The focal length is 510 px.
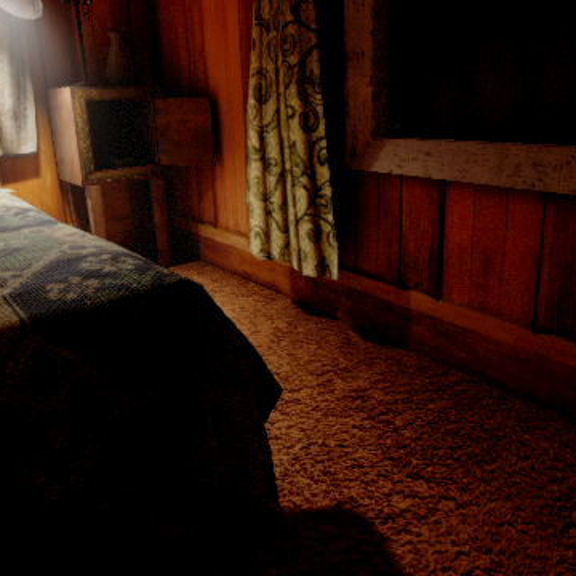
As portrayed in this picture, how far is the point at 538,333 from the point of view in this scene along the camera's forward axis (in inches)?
54.5

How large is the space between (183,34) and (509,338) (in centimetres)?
202

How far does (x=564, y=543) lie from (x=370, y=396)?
0.60 m

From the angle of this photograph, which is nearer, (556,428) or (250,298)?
(556,428)

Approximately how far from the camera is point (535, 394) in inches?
56.8

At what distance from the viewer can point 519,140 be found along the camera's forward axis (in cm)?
131

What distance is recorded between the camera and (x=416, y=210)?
5.21 ft

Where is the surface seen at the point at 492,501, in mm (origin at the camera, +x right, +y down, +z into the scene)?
(434, 445, 1133)

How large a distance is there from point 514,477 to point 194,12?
2232mm

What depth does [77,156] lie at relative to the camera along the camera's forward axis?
7.38 ft

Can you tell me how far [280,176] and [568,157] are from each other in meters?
0.99

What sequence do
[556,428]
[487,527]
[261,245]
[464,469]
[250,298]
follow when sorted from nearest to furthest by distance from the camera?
[487,527] → [464,469] → [556,428] → [261,245] → [250,298]

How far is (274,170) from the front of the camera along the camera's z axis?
187cm

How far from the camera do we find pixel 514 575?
3.19 ft

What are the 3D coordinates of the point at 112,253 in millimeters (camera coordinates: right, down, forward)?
(-377, -79, 1113)

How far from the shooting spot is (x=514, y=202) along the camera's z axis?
1.33m

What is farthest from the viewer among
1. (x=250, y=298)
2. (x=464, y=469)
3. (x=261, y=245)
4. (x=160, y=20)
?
(x=160, y=20)

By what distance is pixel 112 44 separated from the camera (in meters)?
2.42

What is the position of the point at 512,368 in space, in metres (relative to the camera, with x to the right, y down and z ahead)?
(0.64, 0.22, 1.48)

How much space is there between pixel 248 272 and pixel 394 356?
3.12ft

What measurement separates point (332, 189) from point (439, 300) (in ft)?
1.86

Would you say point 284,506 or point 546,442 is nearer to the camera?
point 284,506

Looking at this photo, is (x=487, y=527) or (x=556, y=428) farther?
(x=556, y=428)
